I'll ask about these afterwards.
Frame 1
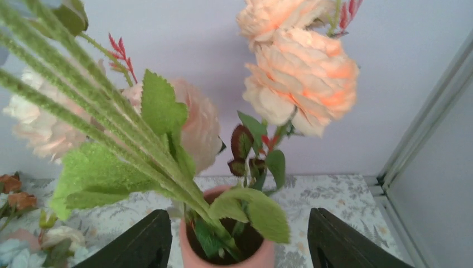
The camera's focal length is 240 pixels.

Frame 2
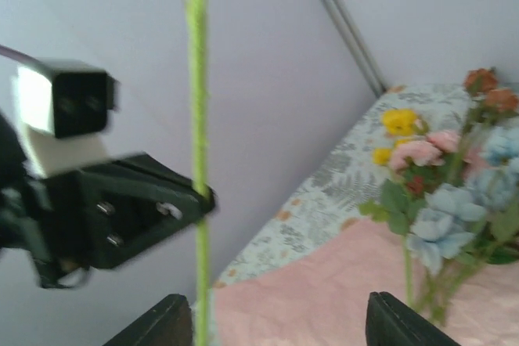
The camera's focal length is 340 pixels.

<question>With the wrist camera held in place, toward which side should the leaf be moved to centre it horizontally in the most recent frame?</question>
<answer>left</answer>
